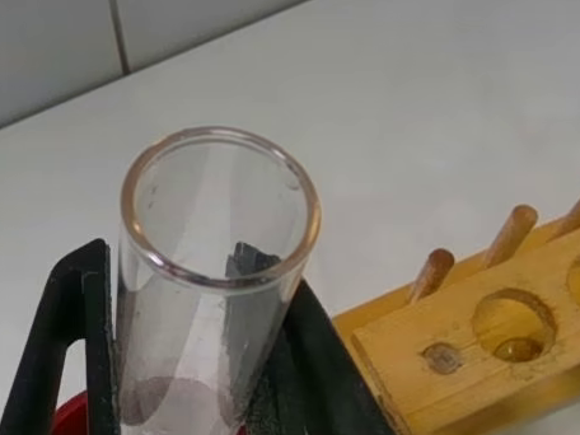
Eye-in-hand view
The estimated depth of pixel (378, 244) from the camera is thirty-six centimetres.
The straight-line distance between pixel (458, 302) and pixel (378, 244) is eleven centimetres.
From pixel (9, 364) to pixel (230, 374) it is twenty-five centimetres.
